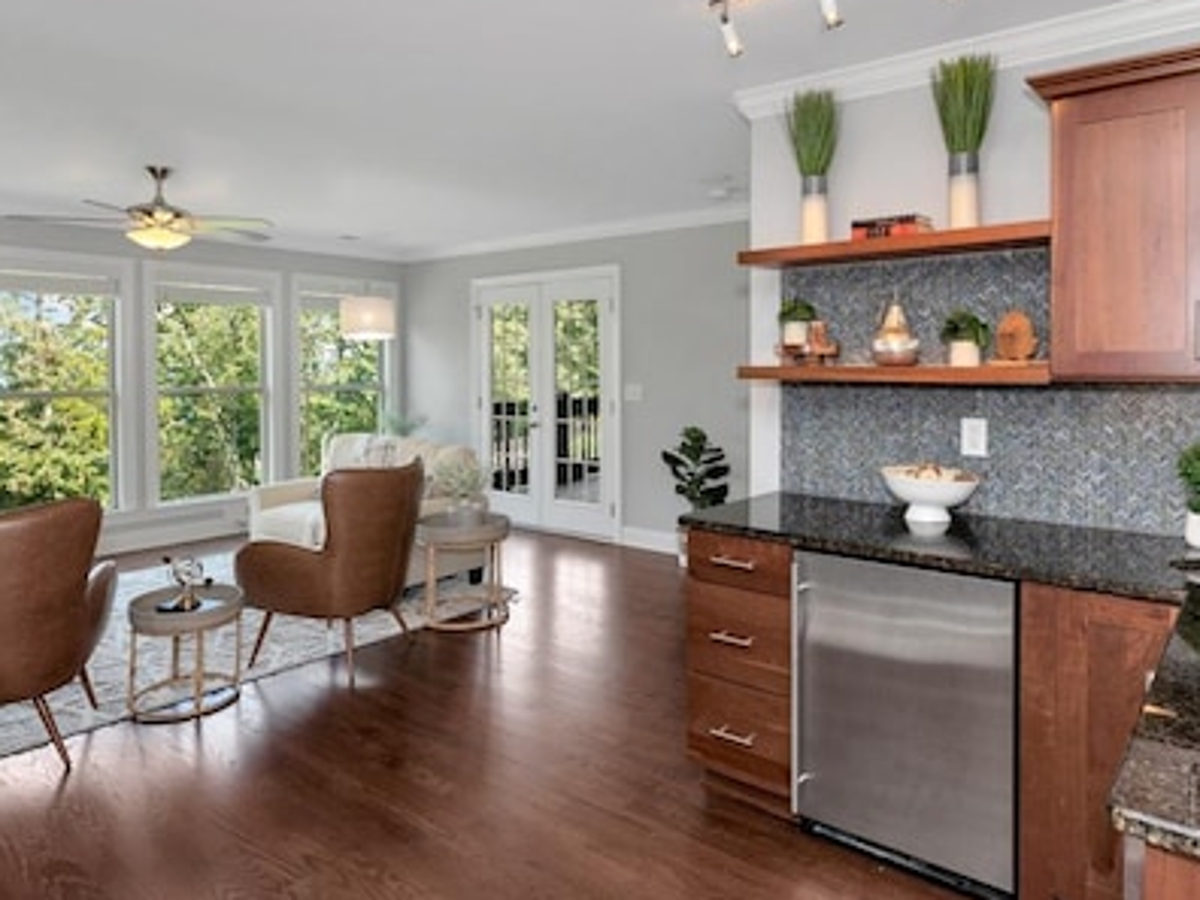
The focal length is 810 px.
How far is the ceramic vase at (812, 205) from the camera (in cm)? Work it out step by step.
Opposite edges: (814, 173), (814, 244)
Actual span ≈ 25.8 cm
Span in pixels = 244 - 173 = 71 px
Distance from the camera = focal length × actual span / span in pixels = 810 × 25.8 / 71 = 294.3 cm
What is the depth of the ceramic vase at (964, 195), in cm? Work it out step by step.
Opposite edges: (964, 152), (964, 228)
Actual span ≈ 24.9 cm
Span in pixels = 228 - 152 = 76 px
Distance from the camera = focal length × actual span / span in pixels = 810 × 24.9 / 76 = 265.4 cm
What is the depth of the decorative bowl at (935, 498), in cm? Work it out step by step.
Opposite edges: (883, 480), (979, 480)
Actual span ≈ 30.0 cm
Span in pixels = 979 - 883 = 96 px
Distance from the camera = focal length × actual span / span in pixels = 810 × 30.0 / 96 = 253.1 cm
